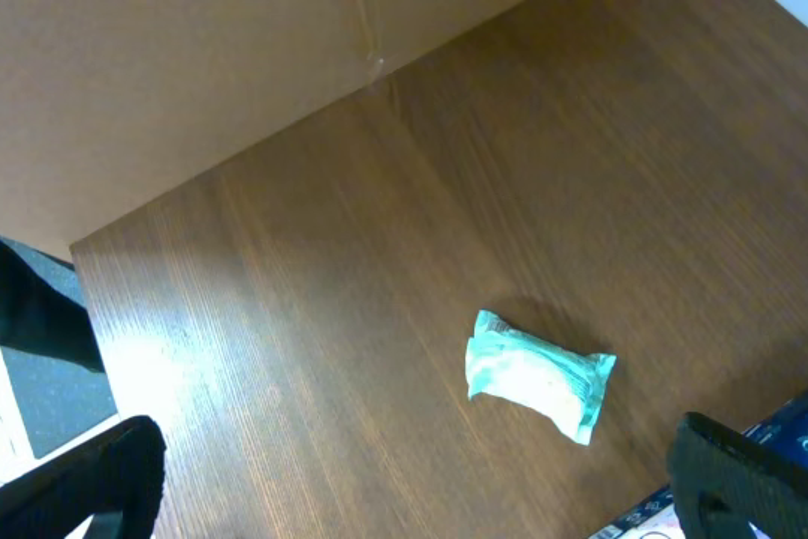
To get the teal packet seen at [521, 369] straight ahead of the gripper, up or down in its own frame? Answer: down
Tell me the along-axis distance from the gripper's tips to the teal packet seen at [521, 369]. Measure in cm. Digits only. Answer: 24.6
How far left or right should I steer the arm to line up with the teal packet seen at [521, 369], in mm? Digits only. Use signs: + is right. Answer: +70
